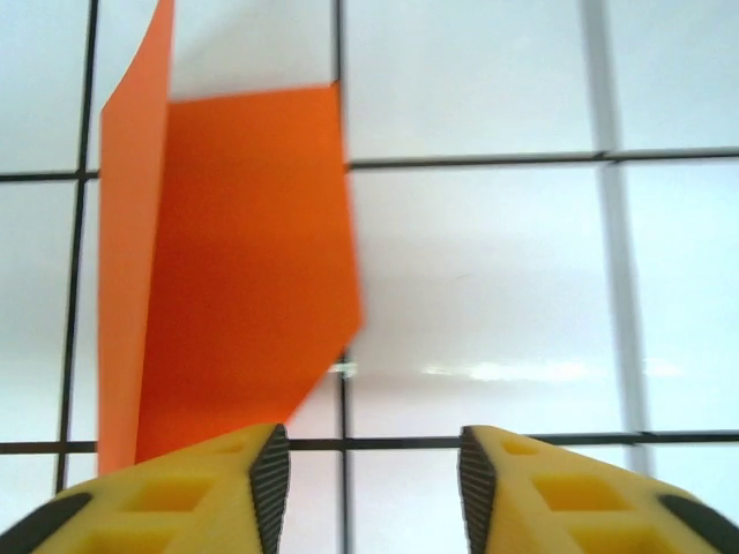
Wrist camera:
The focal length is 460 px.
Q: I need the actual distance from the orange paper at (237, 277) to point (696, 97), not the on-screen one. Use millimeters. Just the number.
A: 184
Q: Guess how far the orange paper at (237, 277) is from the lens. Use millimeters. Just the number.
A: 167
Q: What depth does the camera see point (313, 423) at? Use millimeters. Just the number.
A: 159
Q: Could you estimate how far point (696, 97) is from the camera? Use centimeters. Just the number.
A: 17
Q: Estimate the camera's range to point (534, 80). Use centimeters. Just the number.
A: 17
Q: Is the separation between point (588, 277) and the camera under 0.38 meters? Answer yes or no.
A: yes
